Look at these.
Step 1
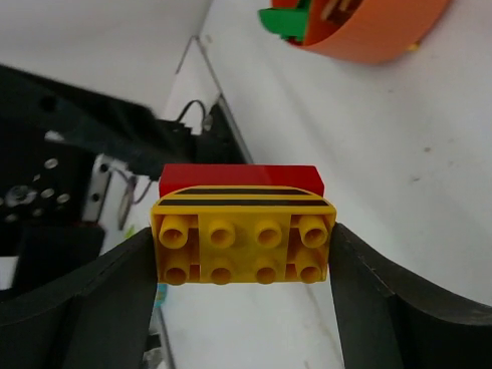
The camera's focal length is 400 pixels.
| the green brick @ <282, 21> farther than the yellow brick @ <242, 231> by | 7.8 inches |
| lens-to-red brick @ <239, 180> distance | 6.0 inches |
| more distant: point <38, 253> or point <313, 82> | Point <313, 82> |
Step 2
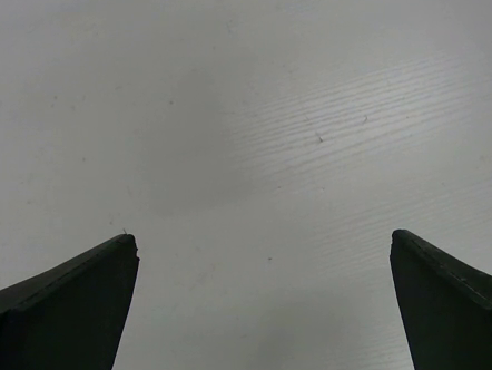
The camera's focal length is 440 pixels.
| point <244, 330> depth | 13.4 inches |
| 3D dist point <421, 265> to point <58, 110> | 13.5 inches |
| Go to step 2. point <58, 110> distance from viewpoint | 14.9 inches |
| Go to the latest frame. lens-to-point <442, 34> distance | 12.7 inches |
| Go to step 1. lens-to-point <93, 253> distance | 10.1 inches |
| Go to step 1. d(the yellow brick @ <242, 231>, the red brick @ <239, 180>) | 1.1 inches |
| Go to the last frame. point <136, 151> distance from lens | 14.3 inches |
